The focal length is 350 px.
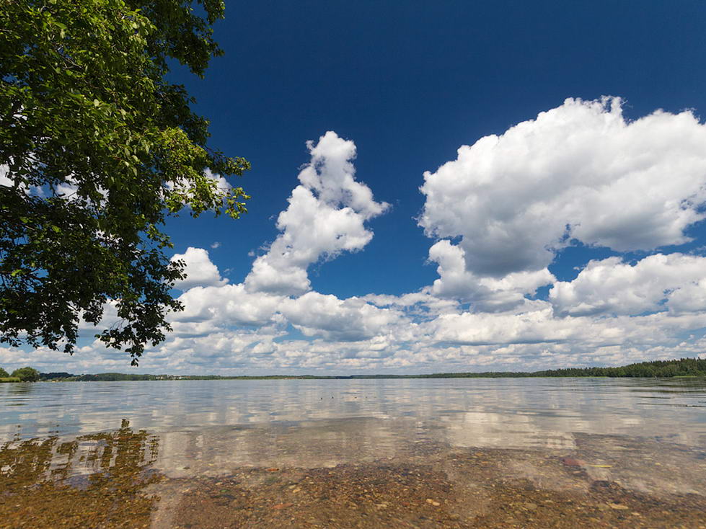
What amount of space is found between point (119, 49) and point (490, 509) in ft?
48.2

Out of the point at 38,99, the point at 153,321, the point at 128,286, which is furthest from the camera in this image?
the point at 153,321

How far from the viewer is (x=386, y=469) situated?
10.7 meters

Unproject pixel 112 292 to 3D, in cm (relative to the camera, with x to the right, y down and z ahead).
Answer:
(-845, 98, 1219)

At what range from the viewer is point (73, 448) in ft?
42.8

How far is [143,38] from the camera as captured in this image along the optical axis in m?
10.3

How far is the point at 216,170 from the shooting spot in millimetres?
17713

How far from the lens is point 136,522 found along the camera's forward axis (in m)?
6.67

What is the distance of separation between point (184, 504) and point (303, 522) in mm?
2798

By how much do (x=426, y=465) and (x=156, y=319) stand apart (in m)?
14.5

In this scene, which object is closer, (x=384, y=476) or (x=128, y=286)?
(x=384, y=476)

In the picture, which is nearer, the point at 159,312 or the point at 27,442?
the point at 27,442

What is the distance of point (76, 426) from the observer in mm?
19262

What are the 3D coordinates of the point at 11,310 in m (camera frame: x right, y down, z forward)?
(-11.97, 1.61, 12.05)

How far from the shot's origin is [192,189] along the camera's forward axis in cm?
1128

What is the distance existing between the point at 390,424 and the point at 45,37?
2124 cm

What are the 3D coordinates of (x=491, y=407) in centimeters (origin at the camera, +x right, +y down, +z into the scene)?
(1251, 1299, 3228)

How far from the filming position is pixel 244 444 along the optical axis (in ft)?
47.9

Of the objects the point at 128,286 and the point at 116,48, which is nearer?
the point at 116,48

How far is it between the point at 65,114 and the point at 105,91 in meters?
1.73

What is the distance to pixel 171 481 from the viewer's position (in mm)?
9248

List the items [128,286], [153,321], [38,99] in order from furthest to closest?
[153,321] > [128,286] > [38,99]

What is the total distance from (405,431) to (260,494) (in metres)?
11.2
